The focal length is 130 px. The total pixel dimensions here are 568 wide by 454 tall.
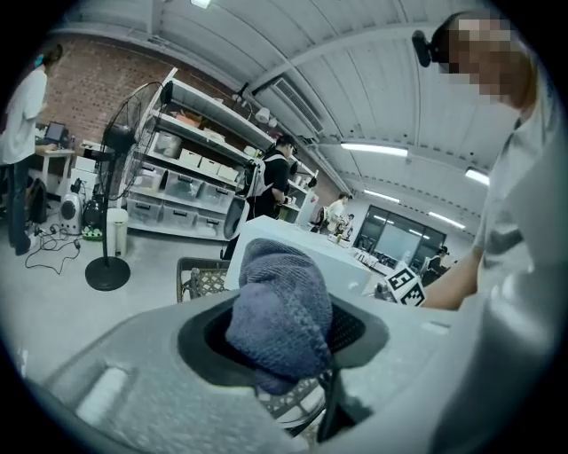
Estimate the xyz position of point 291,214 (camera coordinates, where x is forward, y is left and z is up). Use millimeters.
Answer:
(3064, -157, 220)

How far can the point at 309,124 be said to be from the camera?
7.152ft

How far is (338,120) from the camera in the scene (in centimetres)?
209.7

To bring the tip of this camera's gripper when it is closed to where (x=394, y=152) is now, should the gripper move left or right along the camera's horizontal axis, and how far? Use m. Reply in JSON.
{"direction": "right", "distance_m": 1.794}

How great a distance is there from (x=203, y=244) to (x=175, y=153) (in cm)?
127.5

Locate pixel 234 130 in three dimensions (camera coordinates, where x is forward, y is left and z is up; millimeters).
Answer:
(1903, 838, 1563)

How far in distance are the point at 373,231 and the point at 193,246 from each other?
6.34 meters

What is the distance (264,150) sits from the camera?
237.2cm

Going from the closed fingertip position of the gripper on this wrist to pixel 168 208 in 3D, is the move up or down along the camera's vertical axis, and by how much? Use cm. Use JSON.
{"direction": "up", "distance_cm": 23.2}

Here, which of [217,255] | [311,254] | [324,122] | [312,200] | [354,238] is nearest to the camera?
[311,254]

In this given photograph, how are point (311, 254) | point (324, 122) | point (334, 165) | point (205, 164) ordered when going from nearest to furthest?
1. point (311, 254)
2. point (205, 164)
3. point (324, 122)
4. point (334, 165)

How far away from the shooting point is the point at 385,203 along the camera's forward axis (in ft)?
16.43

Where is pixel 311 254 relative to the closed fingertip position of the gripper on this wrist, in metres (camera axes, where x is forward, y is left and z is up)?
(0.270, -0.069, -0.035)

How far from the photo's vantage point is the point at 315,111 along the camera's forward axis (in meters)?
2.09

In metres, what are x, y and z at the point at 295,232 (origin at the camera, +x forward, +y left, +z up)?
(0.521, -0.044, -0.036)

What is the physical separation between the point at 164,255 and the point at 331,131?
368.3cm

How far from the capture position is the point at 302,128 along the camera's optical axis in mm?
2364

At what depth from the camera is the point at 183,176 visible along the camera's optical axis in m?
1.24

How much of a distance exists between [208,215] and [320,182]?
143.96 inches

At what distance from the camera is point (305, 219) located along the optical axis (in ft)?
11.12

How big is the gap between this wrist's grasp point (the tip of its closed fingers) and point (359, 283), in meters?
0.40

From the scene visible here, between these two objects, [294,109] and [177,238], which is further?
[294,109]

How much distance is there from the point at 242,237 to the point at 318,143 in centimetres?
342.7

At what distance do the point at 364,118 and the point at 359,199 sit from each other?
4.24m

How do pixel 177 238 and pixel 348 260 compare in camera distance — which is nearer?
pixel 348 260

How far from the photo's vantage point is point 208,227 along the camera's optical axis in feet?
5.82

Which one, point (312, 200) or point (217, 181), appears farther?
point (312, 200)
